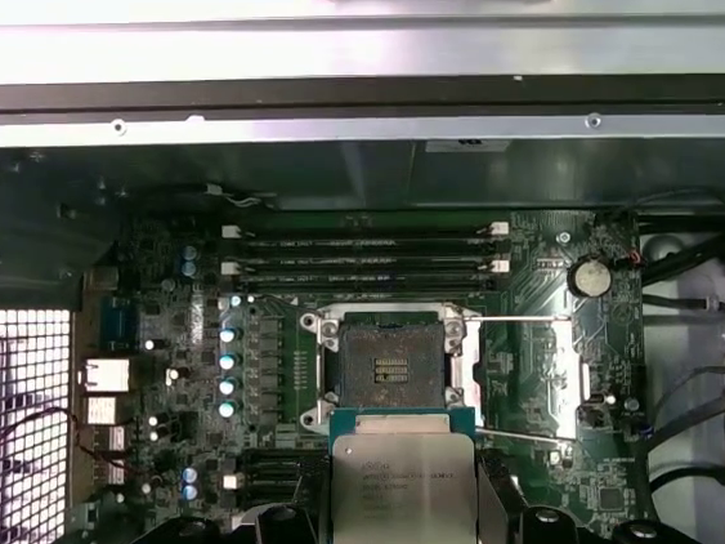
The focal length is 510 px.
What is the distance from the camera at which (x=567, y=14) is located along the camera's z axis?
31.6cm

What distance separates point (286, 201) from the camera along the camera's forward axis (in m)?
0.283

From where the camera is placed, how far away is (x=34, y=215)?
0.197m

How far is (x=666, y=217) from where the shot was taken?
30.3 centimetres

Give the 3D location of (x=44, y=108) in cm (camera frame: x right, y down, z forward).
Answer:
(-9.3, -4.8, 15.1)

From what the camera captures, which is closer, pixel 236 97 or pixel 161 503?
pixel 236 97

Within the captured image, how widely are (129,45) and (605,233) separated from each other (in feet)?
1.028

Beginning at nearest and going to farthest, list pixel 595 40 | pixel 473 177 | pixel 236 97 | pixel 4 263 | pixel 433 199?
pixel 236 97
pixel 4 263
pixel 473 177
pixel 433 199
pixel 595 40

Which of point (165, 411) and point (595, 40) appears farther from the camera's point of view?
point (595, 40)

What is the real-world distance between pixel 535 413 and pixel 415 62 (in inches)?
8.72

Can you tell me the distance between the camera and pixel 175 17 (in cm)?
32.5

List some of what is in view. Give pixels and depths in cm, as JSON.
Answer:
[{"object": "motherboard", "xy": [157, 347], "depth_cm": 29.0}, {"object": "cpu cover", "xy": [537, 373], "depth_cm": 28.7}]

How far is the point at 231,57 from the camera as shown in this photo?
322 mm

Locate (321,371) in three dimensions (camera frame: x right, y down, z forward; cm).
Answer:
(-2.3, 5.6, 28.5)

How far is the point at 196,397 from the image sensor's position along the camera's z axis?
29.2cm

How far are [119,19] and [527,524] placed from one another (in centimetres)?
36.0

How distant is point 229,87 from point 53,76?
0.245 m

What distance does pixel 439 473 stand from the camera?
0.149 m
